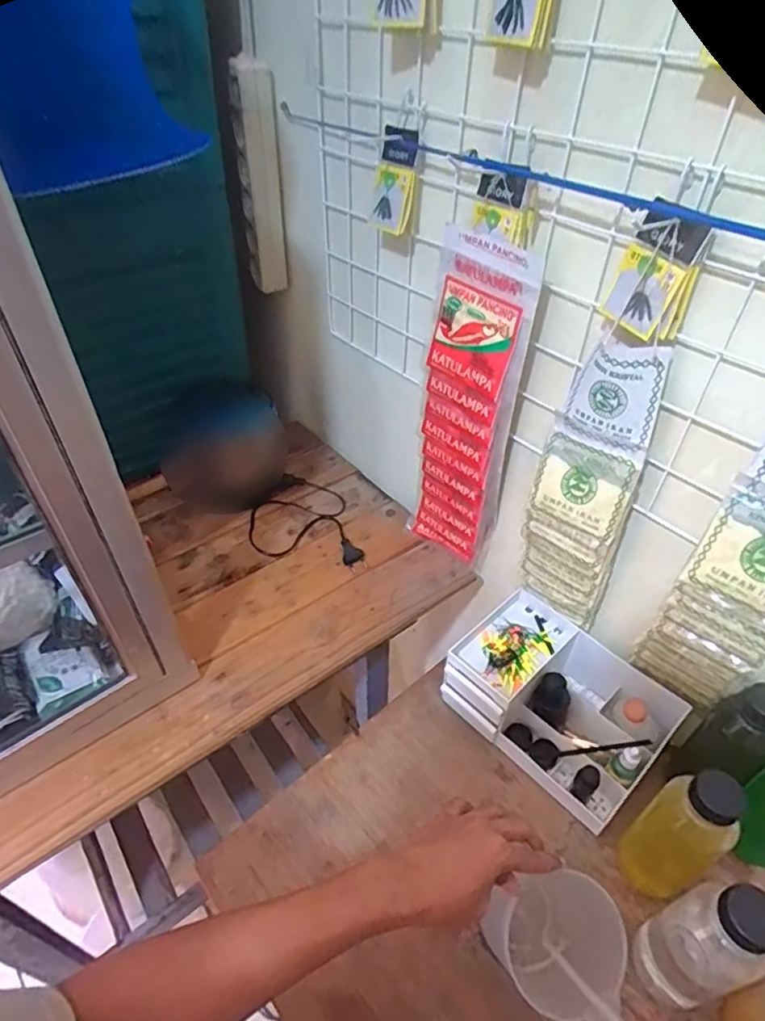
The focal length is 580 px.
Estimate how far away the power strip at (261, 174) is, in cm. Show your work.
Edges: (247, 55), (269, 295)
Physical size ≈ 29.7 cm
Size in pixels = sqrt((269 - 247)^2 + (295 - 55)^2) = 241 px
Distance from the camera = focal length * physical size / size in pixels = 580 * 29.7 / 241 = 71.5 cm
